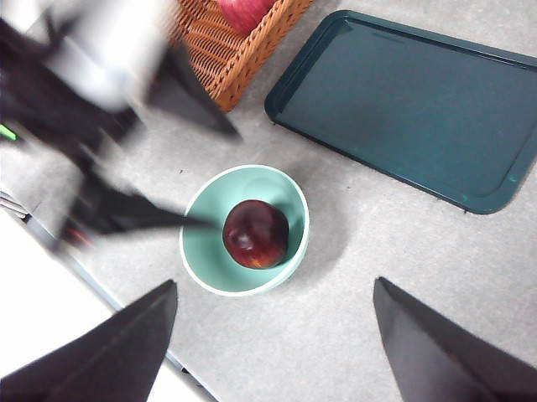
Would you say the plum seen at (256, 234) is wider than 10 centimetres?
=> No
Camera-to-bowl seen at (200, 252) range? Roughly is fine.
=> 33 centimetres
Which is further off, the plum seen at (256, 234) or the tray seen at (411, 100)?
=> The tray
